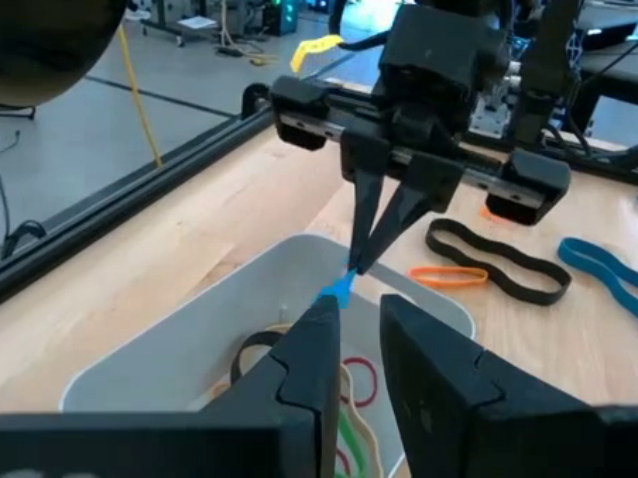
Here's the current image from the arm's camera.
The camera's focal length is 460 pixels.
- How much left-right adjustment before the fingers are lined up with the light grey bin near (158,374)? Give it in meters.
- For the light grey bin near (158,374): 0.097 m to the left.
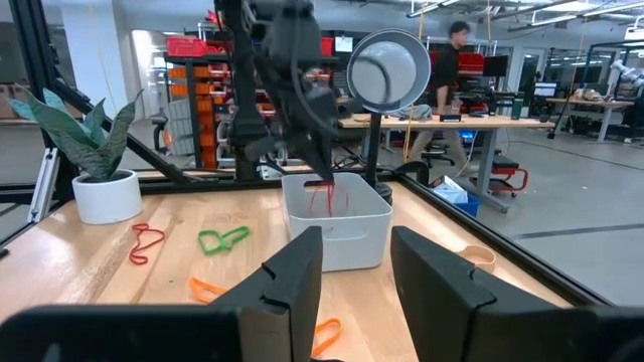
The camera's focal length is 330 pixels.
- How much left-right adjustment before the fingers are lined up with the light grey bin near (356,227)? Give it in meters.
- For the light grey bin near (356,227): 0.031 m to the right.
